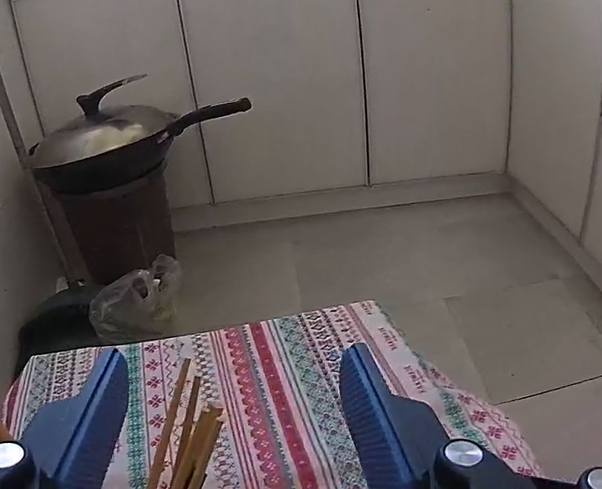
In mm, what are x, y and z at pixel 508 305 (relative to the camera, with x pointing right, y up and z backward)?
(436, -127, -973)

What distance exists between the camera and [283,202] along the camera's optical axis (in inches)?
50.72

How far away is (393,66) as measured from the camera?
1.124 meters

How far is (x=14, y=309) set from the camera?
0.893 m

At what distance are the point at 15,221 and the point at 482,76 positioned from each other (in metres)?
1.158

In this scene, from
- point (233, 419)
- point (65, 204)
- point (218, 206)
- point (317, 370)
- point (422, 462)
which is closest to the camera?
point (422, 462)

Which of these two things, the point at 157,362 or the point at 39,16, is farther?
the point at 39,16

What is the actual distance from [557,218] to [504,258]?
16.3 centimetres

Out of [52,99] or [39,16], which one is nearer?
[39,16]

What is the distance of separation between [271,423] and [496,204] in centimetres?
108.5

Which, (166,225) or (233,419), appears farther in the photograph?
(166,225)

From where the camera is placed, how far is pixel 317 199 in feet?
4.243

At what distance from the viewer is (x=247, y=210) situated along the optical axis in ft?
4.228

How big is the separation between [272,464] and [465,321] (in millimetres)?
643

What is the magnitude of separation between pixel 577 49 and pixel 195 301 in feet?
3.235

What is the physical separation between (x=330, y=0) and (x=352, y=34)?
95 millimetres

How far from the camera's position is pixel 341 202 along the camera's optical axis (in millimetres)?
1304

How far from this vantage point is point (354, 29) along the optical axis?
1069 mm

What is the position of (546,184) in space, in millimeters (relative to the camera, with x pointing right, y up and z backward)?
(599, 139, -1097)

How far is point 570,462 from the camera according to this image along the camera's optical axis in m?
0.642

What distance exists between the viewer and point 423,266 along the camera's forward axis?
111.8 cm

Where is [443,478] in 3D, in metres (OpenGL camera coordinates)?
(0.025, -0.040, -0.077)

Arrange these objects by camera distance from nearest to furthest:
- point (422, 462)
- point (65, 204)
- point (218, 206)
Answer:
point (422, 462) < point (65, 204) < point (218, 206)
